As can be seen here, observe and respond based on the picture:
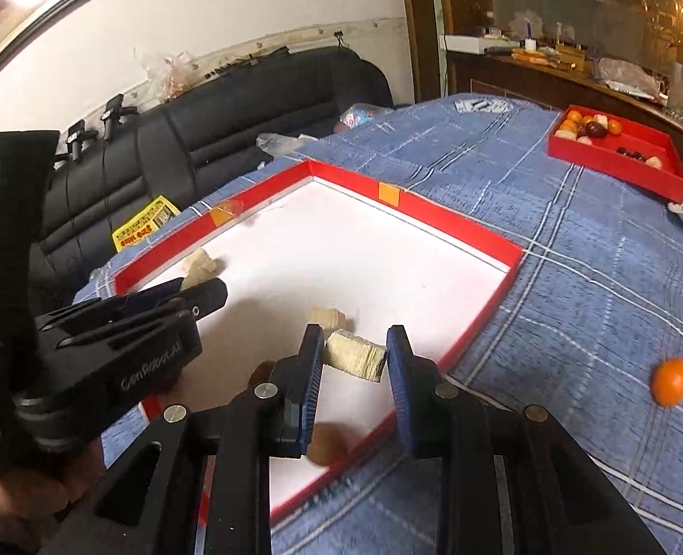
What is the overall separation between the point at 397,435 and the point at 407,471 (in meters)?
0.02

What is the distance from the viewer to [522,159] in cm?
32.8

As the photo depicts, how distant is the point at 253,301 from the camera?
226mm

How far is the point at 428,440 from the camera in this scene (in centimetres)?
6.1

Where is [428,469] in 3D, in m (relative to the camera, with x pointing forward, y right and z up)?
(0.130, 0.044, -0.101)

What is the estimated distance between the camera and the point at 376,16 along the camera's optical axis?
1060 mm

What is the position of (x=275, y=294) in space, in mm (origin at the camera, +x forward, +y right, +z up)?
(227, -50, -13)

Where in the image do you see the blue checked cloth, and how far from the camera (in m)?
(577, 257), 0.203 m

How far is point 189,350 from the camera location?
111 millimetres

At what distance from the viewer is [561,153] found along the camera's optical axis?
12.36 inches

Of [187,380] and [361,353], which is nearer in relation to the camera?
[361,353]

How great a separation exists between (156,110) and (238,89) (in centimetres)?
34.0

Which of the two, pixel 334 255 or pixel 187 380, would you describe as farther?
pixel 334 255

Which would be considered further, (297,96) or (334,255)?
(297,96)

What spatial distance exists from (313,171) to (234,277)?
164 millimetres

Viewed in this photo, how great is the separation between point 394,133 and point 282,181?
20.3cm

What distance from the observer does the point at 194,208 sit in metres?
0.34

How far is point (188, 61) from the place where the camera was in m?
0.90

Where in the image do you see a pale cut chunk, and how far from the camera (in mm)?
(355, 360), 108 mm
